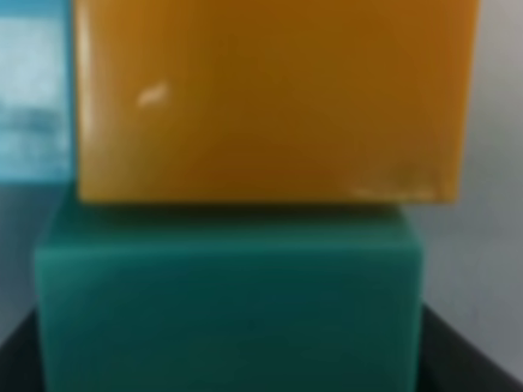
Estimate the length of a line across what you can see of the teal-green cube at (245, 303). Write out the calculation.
True span ≈ 4.0 cm
Endpoints: (38, 303), (421, 303)
Span in pixels = 421 - 38 = 383 px
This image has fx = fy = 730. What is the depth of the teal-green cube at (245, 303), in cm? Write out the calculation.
Depth = focal length · true span / span in pixels = 730 · 4.0 / 383 = 7.6 cm
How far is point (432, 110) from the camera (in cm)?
7.4
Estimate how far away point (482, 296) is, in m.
0.105
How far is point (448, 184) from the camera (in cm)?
7.6
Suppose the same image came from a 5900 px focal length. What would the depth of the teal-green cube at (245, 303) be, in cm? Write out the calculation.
Depth = focal length · true span / span in pixels = 5900 · 4.0 / 383 = 61.6 cm
